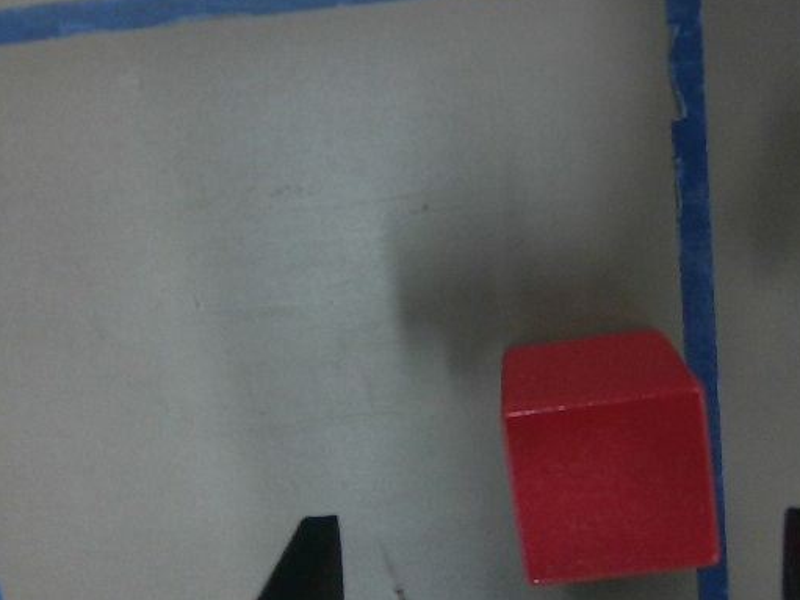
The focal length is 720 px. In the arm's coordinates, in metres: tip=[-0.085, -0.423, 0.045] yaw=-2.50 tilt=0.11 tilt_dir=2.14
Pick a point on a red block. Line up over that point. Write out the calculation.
Red block: pixel (606, 430)
Where the gripper would land: (555, 517)
Error right in the picture ≈ 0.011 m
Error up in the picture ≈ 0.022 m
Picture right, in the arm's axes = (cos(yaw), sin(yaw)) = (cos(-2.50), sin(-2.50)) = (-0.801, -0.598)
Picture up, in the arm's axes = (-sin(yaw), cos(yaw)) = (0.598, -0.801)
Move = error right × picture right + error up × picture up = 0.011 × (-0.801, -0.598) + 0.022 × (0.598, -0.801) = (0.004, -0.024) m
New position = tip + move = (-0.085, -0.423) + (0.004, -0.024) = (-0.081, -0.447) m
Length of the move = √(0.004² + (-0.024)²) = 0.024 m
Lined up to begin with (within 0.02 m)? 0.024 ≥ 0.02, so no
